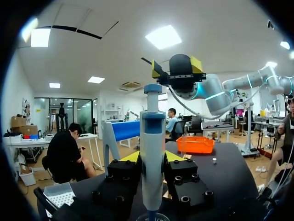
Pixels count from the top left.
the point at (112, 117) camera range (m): 4.86
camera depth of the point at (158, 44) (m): 1.72
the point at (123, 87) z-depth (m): 4.66
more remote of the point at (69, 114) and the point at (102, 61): point at (69, 114)
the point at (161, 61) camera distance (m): 2.58
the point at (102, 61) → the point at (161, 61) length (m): 1.72
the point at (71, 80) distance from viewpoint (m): 2.75
